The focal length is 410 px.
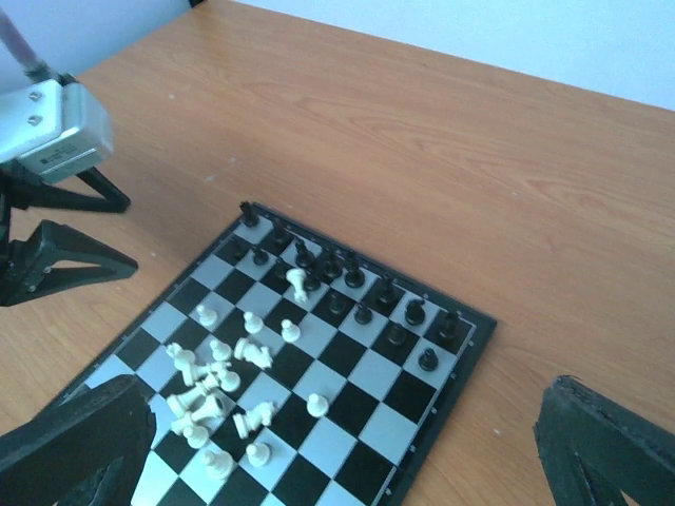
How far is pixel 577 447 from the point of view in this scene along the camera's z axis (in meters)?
0.08

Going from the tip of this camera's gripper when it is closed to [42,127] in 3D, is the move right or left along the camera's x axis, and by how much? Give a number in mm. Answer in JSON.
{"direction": "left", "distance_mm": 155}

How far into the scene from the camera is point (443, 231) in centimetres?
42.3

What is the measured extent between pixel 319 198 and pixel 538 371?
280 mm

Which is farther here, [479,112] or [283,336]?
[479,112]

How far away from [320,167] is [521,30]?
1.046ft

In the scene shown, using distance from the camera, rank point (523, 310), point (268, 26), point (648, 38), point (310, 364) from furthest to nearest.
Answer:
point (268, 26) → point (648, 38) → point (523, 310) → point (310, 364)

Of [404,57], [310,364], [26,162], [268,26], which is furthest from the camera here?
[268,26]

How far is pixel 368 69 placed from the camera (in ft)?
2.02

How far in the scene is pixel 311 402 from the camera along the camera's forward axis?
315 millimetres

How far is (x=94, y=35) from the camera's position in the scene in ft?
2.49

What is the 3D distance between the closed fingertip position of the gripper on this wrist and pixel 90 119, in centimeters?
21.6

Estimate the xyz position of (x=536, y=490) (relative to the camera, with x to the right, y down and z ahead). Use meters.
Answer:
(0.137, 0.165, 0.283)

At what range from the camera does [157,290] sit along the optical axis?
1.389 feet

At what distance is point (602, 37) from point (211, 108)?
0.52 metres

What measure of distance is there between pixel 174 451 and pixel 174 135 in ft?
1.41

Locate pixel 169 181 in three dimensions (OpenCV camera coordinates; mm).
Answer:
(-214, -89, 522)

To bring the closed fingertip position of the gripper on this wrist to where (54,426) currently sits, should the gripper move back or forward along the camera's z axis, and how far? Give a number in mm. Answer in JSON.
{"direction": "back", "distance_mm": 30}

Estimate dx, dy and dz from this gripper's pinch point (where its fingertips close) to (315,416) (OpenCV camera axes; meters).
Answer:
(-0.018, 0.092, 0.219)

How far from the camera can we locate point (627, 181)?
43.1 centimetres

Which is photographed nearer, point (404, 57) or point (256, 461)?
point (256, 461)

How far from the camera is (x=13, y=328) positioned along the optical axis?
16.42 inches

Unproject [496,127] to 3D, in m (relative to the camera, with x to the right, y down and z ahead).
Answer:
(0.195, -0.154, 0.507)

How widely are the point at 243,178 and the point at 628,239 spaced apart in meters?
0.42

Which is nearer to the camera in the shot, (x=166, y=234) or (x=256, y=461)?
(x=256, y=461)

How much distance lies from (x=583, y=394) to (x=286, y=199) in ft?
1.39

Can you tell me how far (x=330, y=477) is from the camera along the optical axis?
0.949 ft
